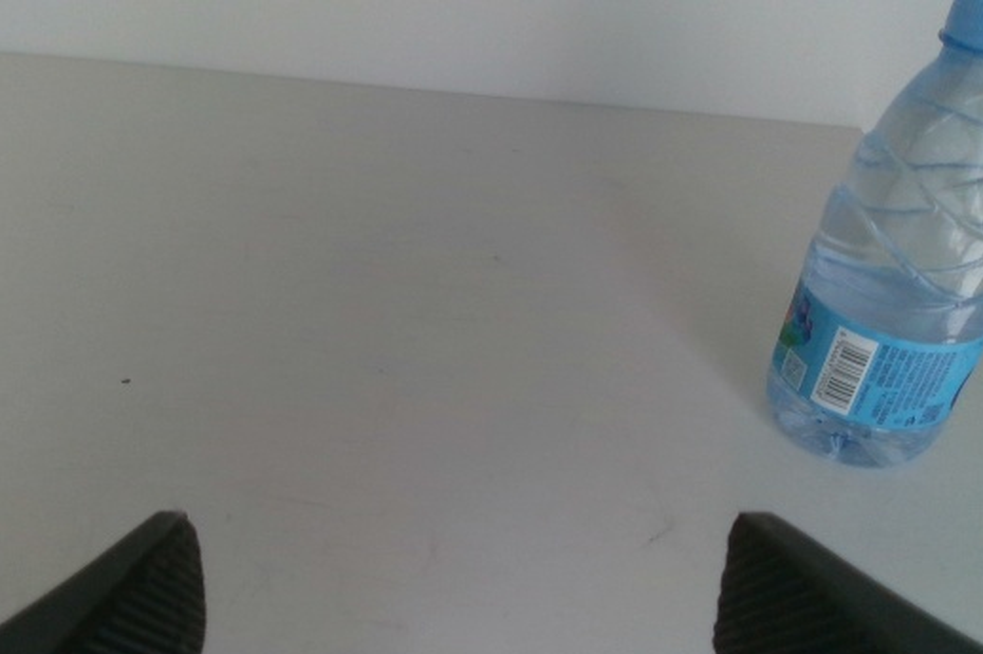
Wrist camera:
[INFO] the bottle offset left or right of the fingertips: Right by 0.15 metres.
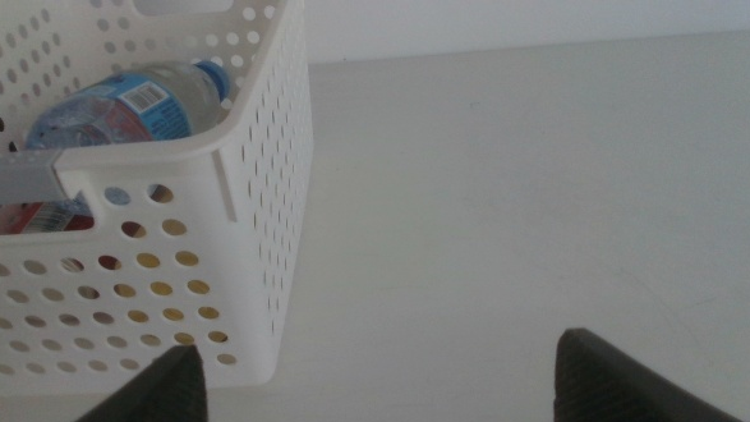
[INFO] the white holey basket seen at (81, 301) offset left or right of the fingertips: Left by 0.12 metres.
